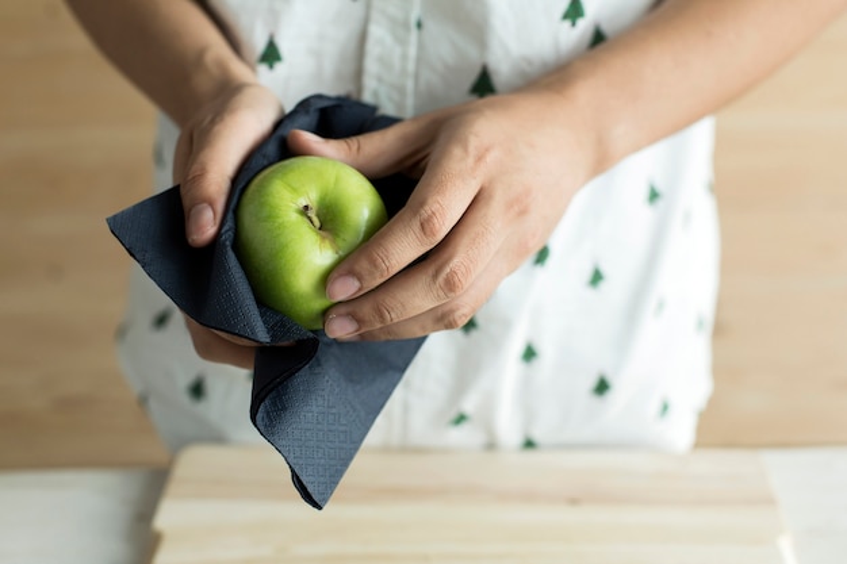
Operator: I want to know how far the dark gray cloth at (221, 298) is from the camera. (in millimeters) Roughly is fine. Reply in plain English.
Robot: I'd estimate 731 millimeters.
Operator: Of the two, the surface at (459, 173) and the surface at (203, 406), which one is farther back? Reply in plain English.
Robot: Looks like the surface at (203, 406).
Operator: What's the z-distance of the surface at (671, 66) from the camera in millimeters? Roughly is fine. Reply in plain English.
Robot: The surface at (671, 66) sits about 825 millimeters away.
Operator: Which is closer: the green apple, the surface at (349, 2)? Reply in plain English.
Robot: The green apple is in front.
Operator: Between the green apple at (302, 231) and the dark gray cloth at (221, 298), how far is it in millimeters? Roughly is fine. Reply in plain English.
Robot: Around 49 millimeters.
